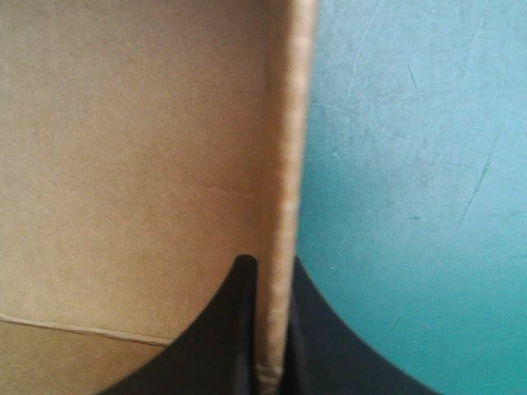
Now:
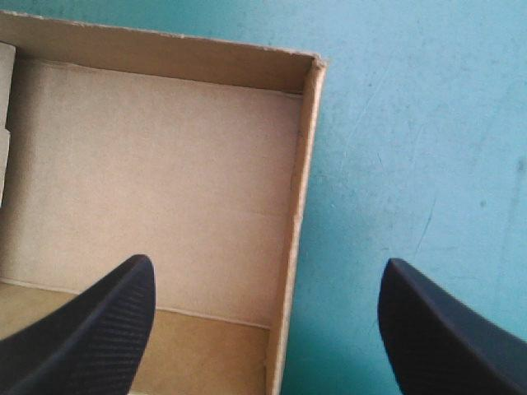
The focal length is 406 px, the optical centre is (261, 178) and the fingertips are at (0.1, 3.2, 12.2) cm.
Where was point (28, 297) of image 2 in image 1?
out of view
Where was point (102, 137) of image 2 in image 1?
out of view
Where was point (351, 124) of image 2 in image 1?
[365, 16]
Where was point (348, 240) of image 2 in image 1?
[359, 207]
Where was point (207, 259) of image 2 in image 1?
[139, 261]
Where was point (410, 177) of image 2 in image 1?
[459, 104]
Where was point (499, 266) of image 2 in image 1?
out of view
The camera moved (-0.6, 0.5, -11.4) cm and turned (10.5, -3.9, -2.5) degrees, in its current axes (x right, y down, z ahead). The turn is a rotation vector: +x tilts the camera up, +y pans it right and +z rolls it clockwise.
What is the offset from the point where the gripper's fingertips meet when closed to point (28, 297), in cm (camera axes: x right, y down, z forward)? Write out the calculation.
In image 1: out of view, so can't triangulate
Estimated depth ≈ 29.8 cm
Right of the camera ≈ -16.9 cm
Down from the camera ≈ 8.7 cm
From the fingertips = (right, down, depth) - fingertips = (-16.9, 8.7, 29.8) - (0.1, 3.2, 12.2) = (-17.0, 5.5, 17.6) cm
Between the fingers? no
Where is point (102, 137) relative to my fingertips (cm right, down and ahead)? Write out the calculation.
In image 1: out of view, so can't triangulate
Estimated depth ≈ 31.1 cm
Right of the camera = (x - centre x) · depth / focal length = (102 - 261) · 31.1 / 406 = -12.2 cm
Down from the camera = (y - centre y) · depth / focal length = (137 - 178) · 31.1 / 406 = -3.1 cm
From the fingertips = (right, down, depth) - fingertips = (-12.2, -3.1, 31.1) - (0.1, 3.2, 12.2) = (-12.3, -6.3, 18.9) cm
Between the fingers? no
